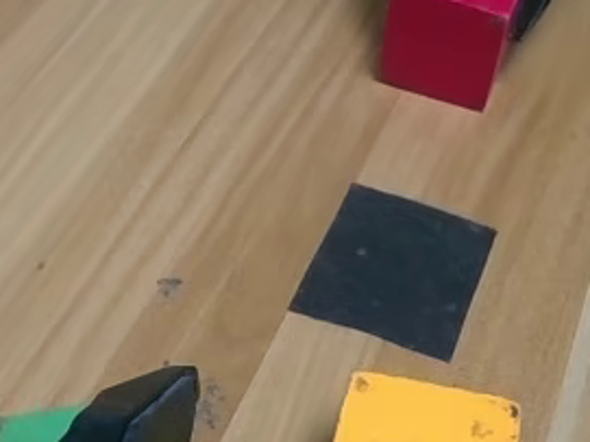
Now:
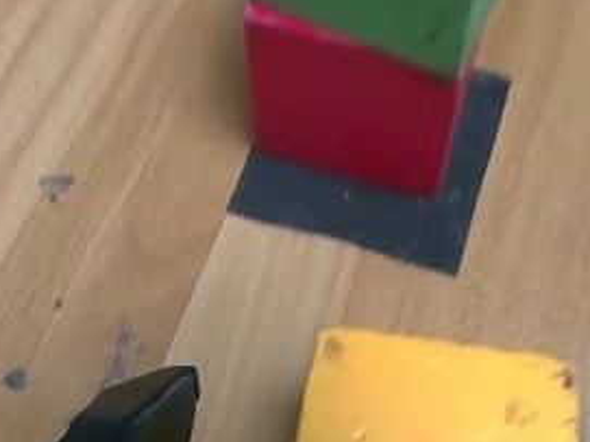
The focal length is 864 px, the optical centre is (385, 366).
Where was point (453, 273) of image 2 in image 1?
[447, 360]
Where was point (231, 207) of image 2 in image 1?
[291, 307]
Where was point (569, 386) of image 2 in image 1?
[514, 416]
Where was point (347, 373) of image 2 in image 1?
[369, 399]
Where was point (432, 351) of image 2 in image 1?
[425, 389]
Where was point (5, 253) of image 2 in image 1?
[131, 327]
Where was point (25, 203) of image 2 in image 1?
[146, 295]
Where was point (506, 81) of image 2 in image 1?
[493, 231]
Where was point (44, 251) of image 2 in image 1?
[158, 328]
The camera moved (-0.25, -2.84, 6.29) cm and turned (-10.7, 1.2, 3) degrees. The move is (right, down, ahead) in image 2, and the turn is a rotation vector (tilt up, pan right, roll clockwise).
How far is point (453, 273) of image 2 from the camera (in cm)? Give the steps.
Same point in image 1: (447, 360)
Lens distortion: small
Corrected for the turn = (447, 360) rotated by (10.7, -1.2, -3) degrees = (425, 194)
Parallax in y = 194 - 273 = -79 px
Pixels from centre = 194 - 366 = -172 px
Depth = (focal length * move down - pixels from centre * move ahead) / parallax = (864 * (-2.84) - (-172) * 6.29) / (-79) = (-2453.76 - (-1081.88)) / (-79) = -1371.88 / (-79) = 17.4 cm
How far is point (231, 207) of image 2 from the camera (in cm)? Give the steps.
Same point in image 1: (291, 307)
Lens distortion: small
Corrected for the turn = (291, 307) rotated by (10.7, -1.2, -3) degrees = (262, 146)
Parallax in y = 146 - 207 = -61 px
Pixels from centre = 146 - 366 = -220 px
Depth = (focal length * move down - pixels from centre * move ahead) / parallax = (864 * (-2.84) - (-220) * 6.29) / (-61) = (-2453.76 - (-1383.8)) / (-61) = -1069.96 / (-61) = 17.5 cm
